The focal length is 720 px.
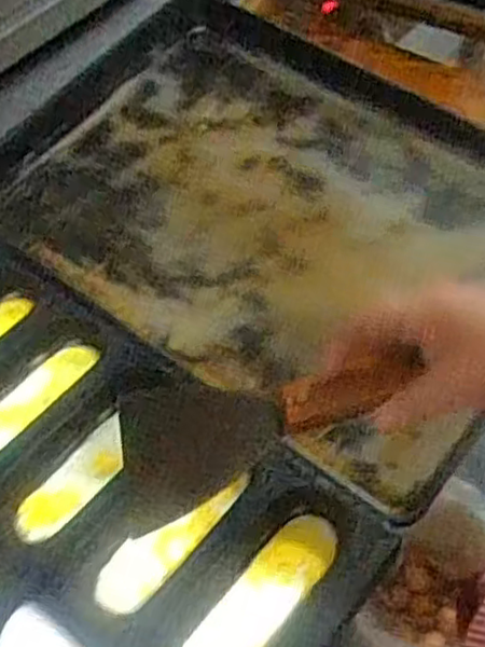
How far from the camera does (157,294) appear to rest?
30.52 inches

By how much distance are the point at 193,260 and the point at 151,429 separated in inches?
8.50

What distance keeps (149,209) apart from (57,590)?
41.5 cm

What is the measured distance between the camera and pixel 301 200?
805mm

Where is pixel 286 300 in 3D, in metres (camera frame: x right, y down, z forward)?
(0.048, -0.024, 0.752)

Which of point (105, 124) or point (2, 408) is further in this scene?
point (105, 124)

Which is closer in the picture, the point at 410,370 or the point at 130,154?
the point at 410,370

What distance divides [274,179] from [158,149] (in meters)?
0.142

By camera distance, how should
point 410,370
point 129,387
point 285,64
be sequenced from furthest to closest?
1. point 285,64
2. point 129,387
3. point 410,370

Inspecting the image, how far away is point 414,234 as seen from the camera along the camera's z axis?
29.87 inches

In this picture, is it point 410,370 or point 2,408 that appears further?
point 2,408

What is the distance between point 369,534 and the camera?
1.826ft

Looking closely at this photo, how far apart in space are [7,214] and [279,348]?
344 mm

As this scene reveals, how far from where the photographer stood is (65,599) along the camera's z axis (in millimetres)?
577

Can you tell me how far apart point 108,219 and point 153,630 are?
43.8 cm

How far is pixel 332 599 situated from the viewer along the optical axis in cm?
54.5

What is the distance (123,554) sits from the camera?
1.937ft

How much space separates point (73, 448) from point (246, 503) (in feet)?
0.544

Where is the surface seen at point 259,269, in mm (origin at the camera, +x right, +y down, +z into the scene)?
(20, -57, 770)

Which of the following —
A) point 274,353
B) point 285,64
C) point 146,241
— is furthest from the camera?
point 285,64

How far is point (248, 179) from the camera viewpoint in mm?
829

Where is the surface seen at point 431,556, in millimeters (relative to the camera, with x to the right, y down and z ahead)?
(321, 394, 1185)

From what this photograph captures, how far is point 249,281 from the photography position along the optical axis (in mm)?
766
